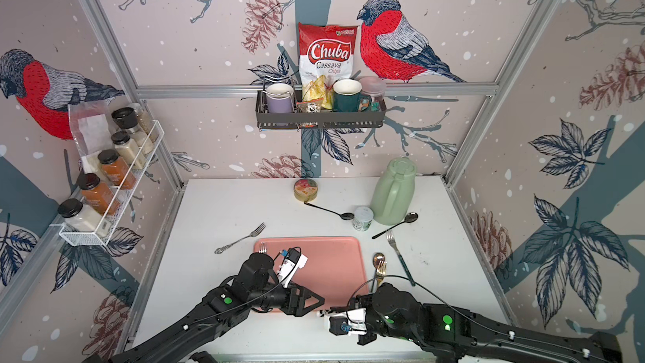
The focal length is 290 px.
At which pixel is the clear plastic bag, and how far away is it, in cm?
(93, 138), 72.0 cm
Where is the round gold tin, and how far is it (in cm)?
(305, 190), 115.6 cm
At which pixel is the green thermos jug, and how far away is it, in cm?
(393, 194), 91.9 cm
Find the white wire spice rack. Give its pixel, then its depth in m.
(91, 226), 0.633 m
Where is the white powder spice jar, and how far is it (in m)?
(79, 218), 0.614 m
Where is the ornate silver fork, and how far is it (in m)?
(252, 235), 1.062 m
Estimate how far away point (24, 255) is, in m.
0.585
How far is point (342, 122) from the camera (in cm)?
90.7
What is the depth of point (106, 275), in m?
0.828
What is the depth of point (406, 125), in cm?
111.6
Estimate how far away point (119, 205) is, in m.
0.732
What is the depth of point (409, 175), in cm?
91.9
